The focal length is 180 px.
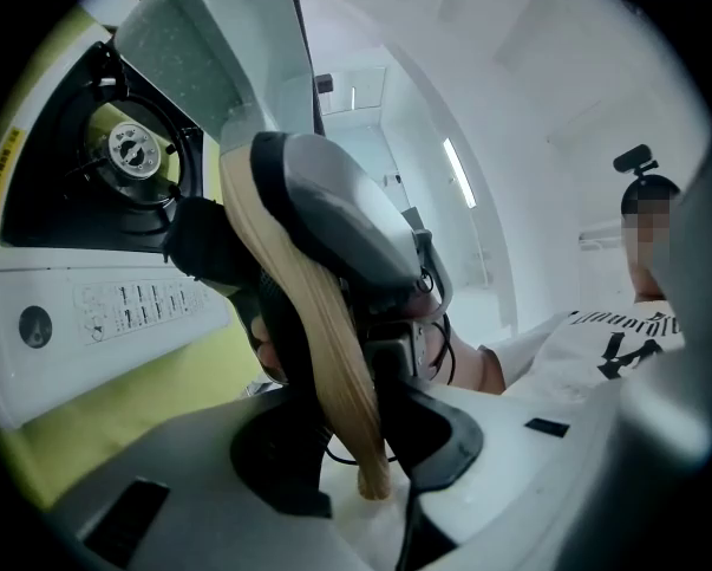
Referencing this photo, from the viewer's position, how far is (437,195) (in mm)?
3115

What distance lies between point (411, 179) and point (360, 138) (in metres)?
1.387

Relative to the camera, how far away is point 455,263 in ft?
10.703

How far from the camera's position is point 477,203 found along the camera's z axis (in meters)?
1.339

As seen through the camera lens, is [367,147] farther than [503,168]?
Yes

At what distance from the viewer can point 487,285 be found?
268.6cm

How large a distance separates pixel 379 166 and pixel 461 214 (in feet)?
6.089

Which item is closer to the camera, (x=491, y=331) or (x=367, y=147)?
(x=491, y=331)

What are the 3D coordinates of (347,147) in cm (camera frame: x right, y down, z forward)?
(-16.7, -284.2, 311.9)

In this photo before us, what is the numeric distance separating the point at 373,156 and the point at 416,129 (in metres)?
1.164

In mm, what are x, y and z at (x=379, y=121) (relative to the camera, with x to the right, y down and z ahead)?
(512, -3548, 3023)

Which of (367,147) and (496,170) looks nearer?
(496,170)

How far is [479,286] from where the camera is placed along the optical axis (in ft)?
9.662

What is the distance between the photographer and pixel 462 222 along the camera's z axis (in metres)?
3.086

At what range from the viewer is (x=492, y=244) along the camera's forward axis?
1.313 m

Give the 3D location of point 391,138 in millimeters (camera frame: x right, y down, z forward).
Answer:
(740, -3057, 3064)

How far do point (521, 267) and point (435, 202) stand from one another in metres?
2.458

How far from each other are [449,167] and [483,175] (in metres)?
2.088

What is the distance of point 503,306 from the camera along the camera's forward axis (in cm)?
134.6

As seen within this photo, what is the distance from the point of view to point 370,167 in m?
3.149

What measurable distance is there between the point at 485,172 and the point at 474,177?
0.408 ft
